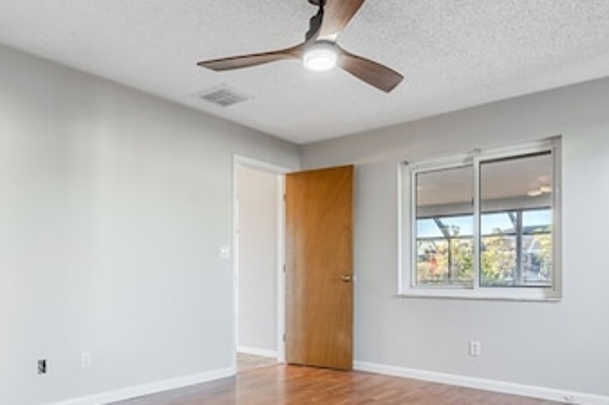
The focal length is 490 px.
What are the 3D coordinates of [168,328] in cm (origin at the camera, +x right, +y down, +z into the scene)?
(-120, 111, 403)

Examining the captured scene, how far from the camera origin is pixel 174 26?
3049 mm

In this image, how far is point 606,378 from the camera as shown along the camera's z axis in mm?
3812

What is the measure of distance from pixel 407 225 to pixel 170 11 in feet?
10.2

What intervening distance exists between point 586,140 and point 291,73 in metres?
2.36

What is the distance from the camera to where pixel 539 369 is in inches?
160

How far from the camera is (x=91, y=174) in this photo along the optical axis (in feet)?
11.8

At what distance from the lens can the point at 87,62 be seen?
3511mm

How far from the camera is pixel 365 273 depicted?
16.9 feet

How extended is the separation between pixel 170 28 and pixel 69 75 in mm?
1052

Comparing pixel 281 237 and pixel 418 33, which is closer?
pixel 418 33

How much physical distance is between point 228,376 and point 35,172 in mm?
2546

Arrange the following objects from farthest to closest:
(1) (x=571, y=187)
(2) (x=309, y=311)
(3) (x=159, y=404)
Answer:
(2) (x=309, y=311)
(1) (x=571, y=187)
(3) (x=159, y=404)

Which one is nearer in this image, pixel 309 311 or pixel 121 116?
pixel 121 116

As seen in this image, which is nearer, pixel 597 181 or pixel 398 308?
pixel 597 181

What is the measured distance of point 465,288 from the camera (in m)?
4.64

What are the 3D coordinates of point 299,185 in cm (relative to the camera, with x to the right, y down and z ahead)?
(-9, -16, 559)

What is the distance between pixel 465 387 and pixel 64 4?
419cm

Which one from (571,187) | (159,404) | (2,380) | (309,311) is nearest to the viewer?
(2,380)

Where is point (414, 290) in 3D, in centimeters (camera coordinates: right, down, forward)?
(107, 90, 488)

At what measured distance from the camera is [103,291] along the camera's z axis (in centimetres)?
357

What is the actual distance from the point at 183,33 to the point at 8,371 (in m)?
2.47

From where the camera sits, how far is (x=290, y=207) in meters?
5.65
